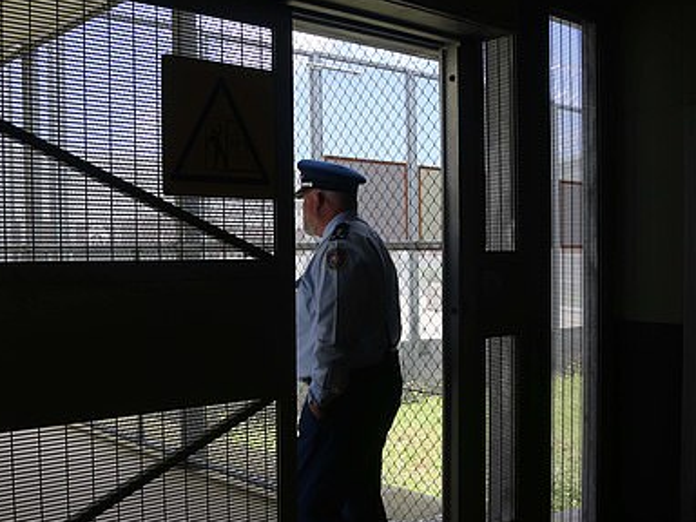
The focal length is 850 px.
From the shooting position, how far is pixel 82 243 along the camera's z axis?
7.52 feet

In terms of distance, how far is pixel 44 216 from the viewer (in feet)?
7.31

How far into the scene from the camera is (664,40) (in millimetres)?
4019

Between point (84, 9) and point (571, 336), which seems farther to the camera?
point (571, 336)

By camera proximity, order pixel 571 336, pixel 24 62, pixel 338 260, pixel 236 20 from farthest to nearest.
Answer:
1. pixel 571 336
2. pixel 338 260
3. pixel 236 20
4. pixel 24 62

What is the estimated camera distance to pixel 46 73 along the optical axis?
2240mm

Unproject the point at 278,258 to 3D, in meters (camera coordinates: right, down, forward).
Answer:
(-0.22, -0.01, 2.69)

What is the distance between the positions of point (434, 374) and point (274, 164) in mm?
2146

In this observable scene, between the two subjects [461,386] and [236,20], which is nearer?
[236,20]

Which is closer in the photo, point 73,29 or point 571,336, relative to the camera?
point 73,29

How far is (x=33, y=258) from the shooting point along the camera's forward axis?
87.0 inches

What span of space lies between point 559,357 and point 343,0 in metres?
1.89

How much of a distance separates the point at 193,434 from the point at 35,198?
81cm

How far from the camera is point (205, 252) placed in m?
2.54

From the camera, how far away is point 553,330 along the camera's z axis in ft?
12.5

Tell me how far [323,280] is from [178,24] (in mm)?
1085

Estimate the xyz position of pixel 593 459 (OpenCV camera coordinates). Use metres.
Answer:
(1.16, 0.94, 4.04)

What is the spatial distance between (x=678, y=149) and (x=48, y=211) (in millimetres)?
2886

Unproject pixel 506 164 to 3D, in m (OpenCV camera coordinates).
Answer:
(0.65, -0.39, 3.54)

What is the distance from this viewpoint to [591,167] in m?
4.04

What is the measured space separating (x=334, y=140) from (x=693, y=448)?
2.25 meters

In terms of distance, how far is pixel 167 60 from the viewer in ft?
8.08

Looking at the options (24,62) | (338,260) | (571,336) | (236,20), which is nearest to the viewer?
(24,62)
